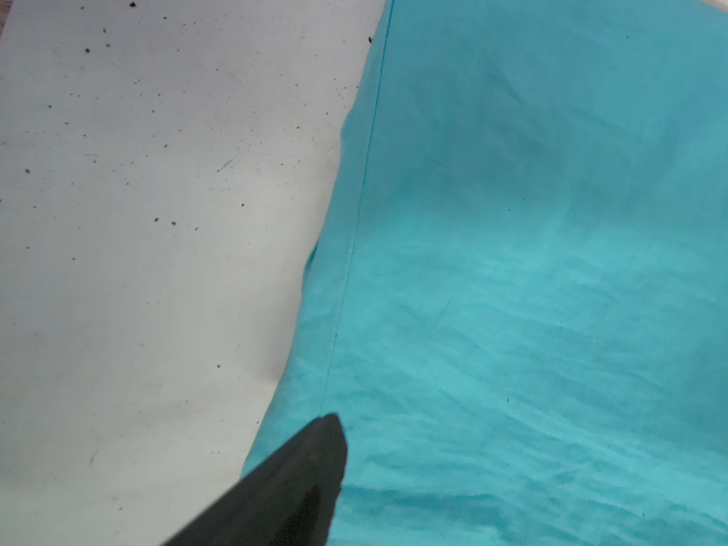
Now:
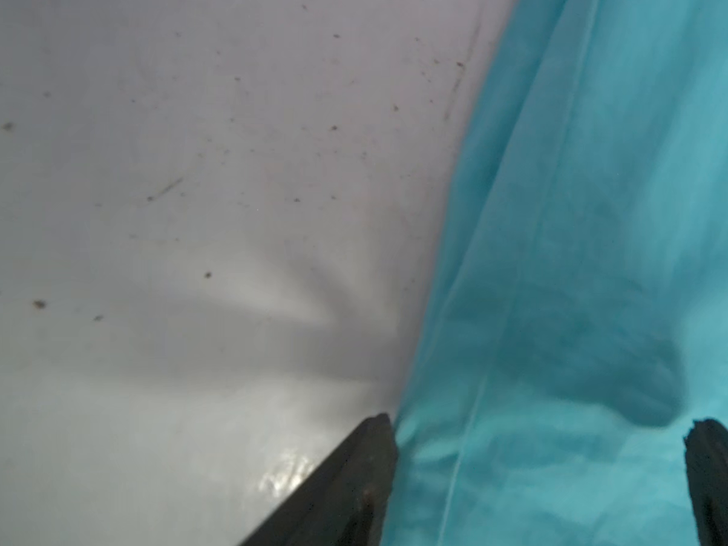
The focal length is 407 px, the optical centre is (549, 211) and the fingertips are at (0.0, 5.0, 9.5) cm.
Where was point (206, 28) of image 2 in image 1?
[241, 92]
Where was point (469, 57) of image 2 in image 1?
[361, 82]
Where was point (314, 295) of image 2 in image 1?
[292, 210]
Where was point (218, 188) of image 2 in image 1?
[247, 162]
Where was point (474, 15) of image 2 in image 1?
[362, 62]
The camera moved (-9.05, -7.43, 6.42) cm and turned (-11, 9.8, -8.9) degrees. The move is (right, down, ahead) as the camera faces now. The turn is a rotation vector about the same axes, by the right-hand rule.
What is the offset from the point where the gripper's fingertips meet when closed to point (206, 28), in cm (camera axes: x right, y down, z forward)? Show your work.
In image 1: (241, 92)
Lens distortion: small
Without the rotation = (241, 92) rotated by (11, -9.8, 8.9) degrees = (109, -98)
Disparity in y = -98 - 28 = -126 px
Pixels from centre = -98 - 211 = -309 px
Depth = (focal length * move down - pixels from centre * move ahead) / disparity = (407 * (-7.43) - (-309) * 6.42) / (-126) = (-3024.01 - (-1983.78)) / (-126) = -1040.23 / (-126) = 8.3 cm
Right of the camera ≈ -7.0 cm
Down from the camera ≈ -3.5 cm
From the fingertips = (right, down, depth) - fingertips = (-7.0, -3.5, 8.3) - (0.0, 5.0, 9.5) = (-7.0, -8.5, -1.2) cm
Would the fingertips close on that exact spot? no
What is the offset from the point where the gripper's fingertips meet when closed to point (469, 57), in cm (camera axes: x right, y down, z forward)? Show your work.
In image 1: (361, 82)
Lens distortion: small
Without the rotation = (361, 82) rotated by (11, -9.8, 8.9) degrees = (278, -71)
Disparity in x = 278 - 469 = -191 px
Pixels from centre = 278 - 549 = -271 px
Depth = (focal length * move right - pixels from centre * move ahead) / disparity = (407 * (-9.05) - (-271) * 6.42) / (-191) = (-3683.35 - (-1739.82)) / (-191) = -1943.53 / (-191) = 10.2 cm
Right of the camera ≈ -2.0 cm
Down from the camera ≈ -3.6 cm
From the fingertips = (right, down, depth) - fingertips = (-2.0, -3.6, 10.2) - (0.0, 5.0, 9.5) = (-2.0, -8.6, 0.7) cm
Would the fingertips close on that exact spot? no
